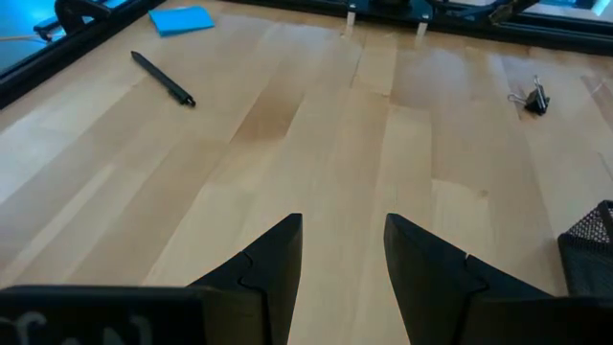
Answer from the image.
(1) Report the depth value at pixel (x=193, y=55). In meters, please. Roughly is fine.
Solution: 0.39 meters
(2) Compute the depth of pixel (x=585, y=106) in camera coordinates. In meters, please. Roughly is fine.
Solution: 0.36 meters
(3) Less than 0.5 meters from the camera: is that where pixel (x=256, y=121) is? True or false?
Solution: True
